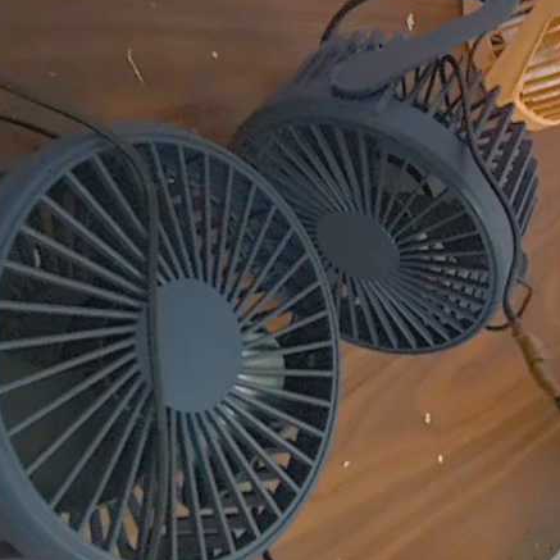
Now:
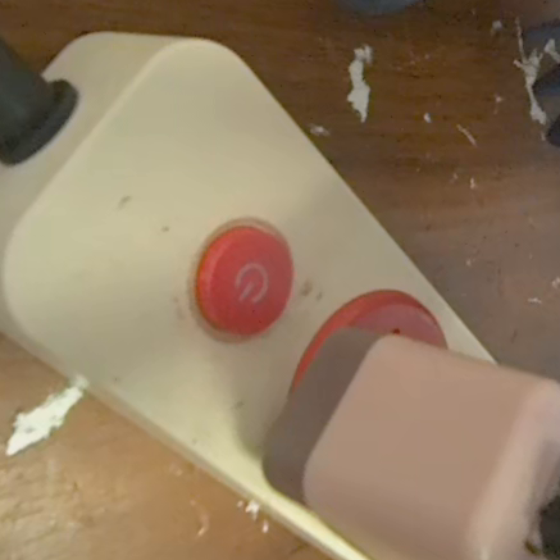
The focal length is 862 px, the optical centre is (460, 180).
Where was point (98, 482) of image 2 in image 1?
out of view
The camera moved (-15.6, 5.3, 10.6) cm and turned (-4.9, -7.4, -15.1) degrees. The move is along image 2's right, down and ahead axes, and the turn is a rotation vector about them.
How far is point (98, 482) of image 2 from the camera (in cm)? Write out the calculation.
Same point in image 1: out of view, so can't triangulate
Estimated depth: about 15.6 cm
